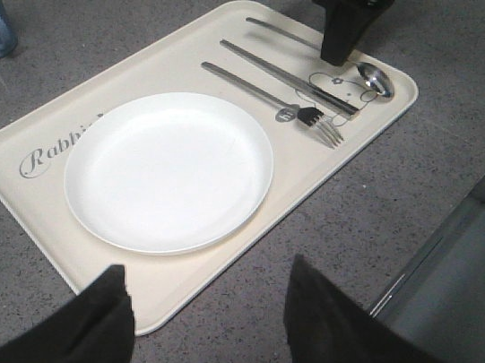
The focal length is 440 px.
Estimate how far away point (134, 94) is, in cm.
47.4
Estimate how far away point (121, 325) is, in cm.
10.2
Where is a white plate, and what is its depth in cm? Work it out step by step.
Position in the image: (169, 172)
Opposite edges: (65, 178), (272, 168)
Size in pixels = √((272 − 65)² + (178 − 168)²) = 207 px
Real size ≈ 18.1 cm
Distance = focal length × real size / size in pixels = 440 × 18.1 / 207 = 38.5 cm
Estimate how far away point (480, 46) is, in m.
0.479
